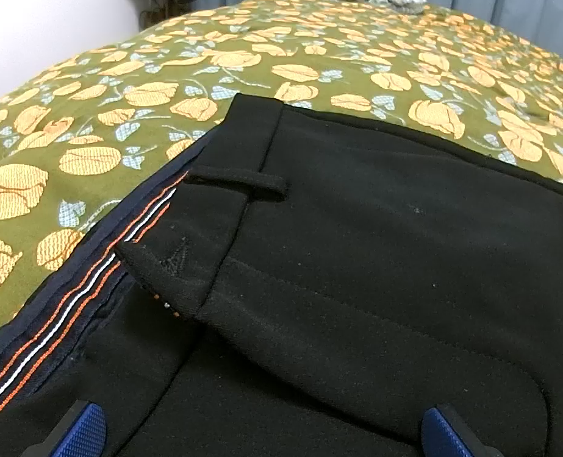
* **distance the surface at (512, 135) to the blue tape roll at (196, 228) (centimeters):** blue tape roll not found
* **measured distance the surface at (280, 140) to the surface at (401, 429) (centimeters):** 15.8
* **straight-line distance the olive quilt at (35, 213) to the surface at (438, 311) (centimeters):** 18.7
